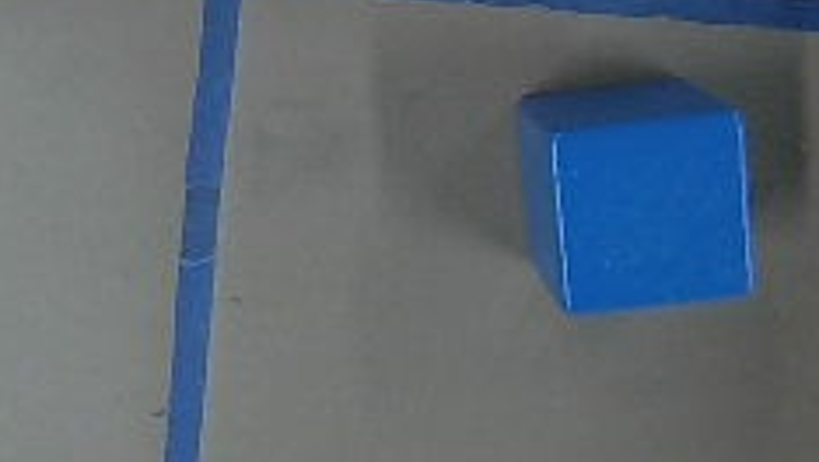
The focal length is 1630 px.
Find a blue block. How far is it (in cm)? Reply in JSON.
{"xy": [635, 169], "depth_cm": 40.5}
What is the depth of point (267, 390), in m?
0.47
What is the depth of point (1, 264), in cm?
45.9
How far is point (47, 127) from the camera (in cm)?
45.2
